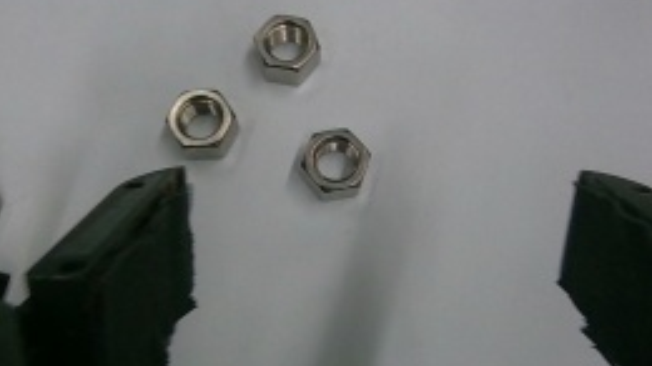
object width the steel nut @ [201, 119] = 2.2 centimeters.
the small silver nut @ [287, 31] grip opening = 2.2 centimeters.
d(the small silver nut @ [287, 31], the steel nut @ [201, 119]) = 4.4 centimeters.
